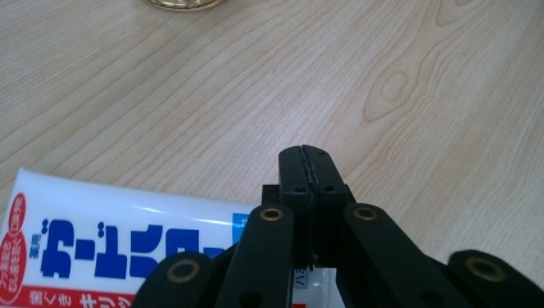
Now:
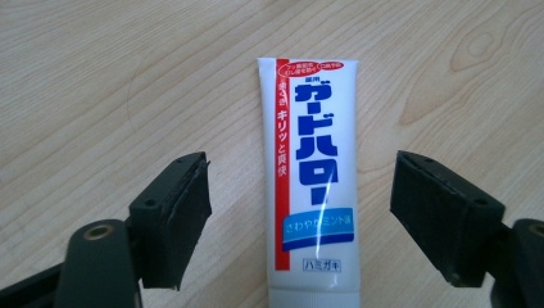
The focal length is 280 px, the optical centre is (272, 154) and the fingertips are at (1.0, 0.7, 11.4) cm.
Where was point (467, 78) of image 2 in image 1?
[384, 130]
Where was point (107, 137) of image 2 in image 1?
out of view
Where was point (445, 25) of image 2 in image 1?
[354, 66]
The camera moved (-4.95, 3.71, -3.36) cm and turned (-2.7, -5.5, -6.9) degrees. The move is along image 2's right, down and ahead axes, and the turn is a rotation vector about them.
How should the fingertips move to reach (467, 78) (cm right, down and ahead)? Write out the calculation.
Match in image 1: (384, 130)
Lens distortion: small
Without the rotation = (384, 130) rotated by (2.7, 5.5, 6.9) degrees = (420, 131)
Shift in y = 131 − 78 = 53 px
Pixels from centre = 131 − 154 = -23 px
Depth = (focal length × move down − pixels from centre × move ahead) ÷ shift = (280 × 3.71 − (-23) × (-3.36)) ÷ 53 = (1038.8 − 77.28) ÷ 53 = 961.52 ÷ 53 = 18.1 cm
Right of the camera ≈ 12.8 cm
Down from the camera ≈ -5.0 cm
From the fingertips = (right, down, depth) − fingertips = (12.8, -5.0, 18.1) − (1.0, 0.7, 11.4) = (11.8, -5.7, 6.7) cm
Is that point where the fingertips would close? no
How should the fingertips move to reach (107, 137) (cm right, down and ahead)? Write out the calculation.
Match in image 1: out of view, so can't triangulate
Estimated depth ≈ 16.1 cm
Right of the camera = (x − centre x) × depth ÷ focal length = (107 − 272) × 16.1 ÷ 280 = -9.5 cm
Down from the camera = (y − centre y) × depth ÷ focal length = (137 − 154) × 16.1 ÷ 280 = -1.0 cm
From the fingertips = (right, down, depth) − fingertips = (-9.5, -1.0, 16.1) − (1.0, 0.7, 11.4) = (-10.5, -1.7, 4.7) cm
Is that point where the fingertips would close? no
